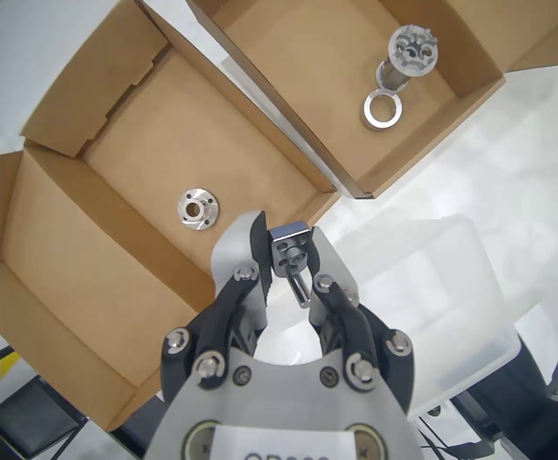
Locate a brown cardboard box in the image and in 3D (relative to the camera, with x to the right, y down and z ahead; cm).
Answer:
(144,143), at (-19.1, -12.9, 29.9)

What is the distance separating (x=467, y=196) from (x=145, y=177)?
0.472 meters

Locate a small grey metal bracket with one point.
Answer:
[287,238]

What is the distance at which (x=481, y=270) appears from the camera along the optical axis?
0.301 metres

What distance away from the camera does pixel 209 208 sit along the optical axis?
0.291 meters

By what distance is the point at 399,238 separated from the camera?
0.976ft

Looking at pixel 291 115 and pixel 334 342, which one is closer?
pixel 334 342

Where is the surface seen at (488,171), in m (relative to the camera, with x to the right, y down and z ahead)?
(0.311, -0.087, 0.280)

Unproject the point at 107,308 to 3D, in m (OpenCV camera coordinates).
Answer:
(-0.221, 0.101, 0.265)

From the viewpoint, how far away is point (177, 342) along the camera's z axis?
0.074 m

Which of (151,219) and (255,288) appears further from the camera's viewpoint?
(151,219)

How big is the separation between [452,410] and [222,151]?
39.71 inches

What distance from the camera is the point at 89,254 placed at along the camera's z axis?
24.5 centimetres

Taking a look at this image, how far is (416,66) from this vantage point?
22.2 centimetres

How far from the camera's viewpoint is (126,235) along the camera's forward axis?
0.251m

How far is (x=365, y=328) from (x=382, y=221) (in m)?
0.260

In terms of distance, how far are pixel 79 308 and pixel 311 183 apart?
0.368 m

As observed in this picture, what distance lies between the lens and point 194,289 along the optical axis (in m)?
0.266

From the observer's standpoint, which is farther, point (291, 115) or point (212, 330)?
point (291, 115)
